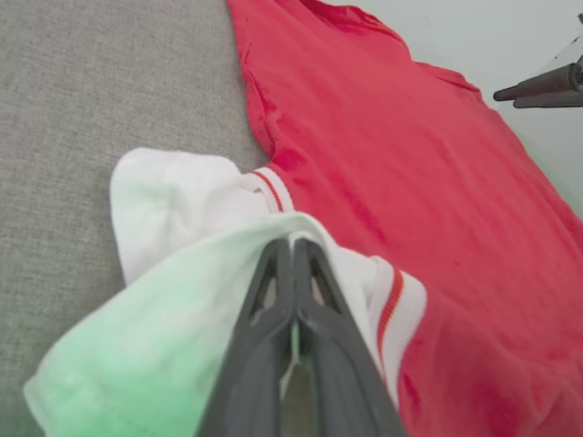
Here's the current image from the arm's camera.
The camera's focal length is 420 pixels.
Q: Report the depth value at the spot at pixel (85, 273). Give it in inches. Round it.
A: 5 inches
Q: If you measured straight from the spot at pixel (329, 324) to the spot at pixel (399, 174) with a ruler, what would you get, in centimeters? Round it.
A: 19 centimeters
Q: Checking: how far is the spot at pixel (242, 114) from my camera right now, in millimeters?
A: 199 millimeters
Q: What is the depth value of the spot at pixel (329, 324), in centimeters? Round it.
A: 8 centimeters
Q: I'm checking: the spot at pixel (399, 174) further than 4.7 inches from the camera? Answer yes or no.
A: Yes
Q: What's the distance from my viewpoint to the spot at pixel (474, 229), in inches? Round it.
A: 10 inches
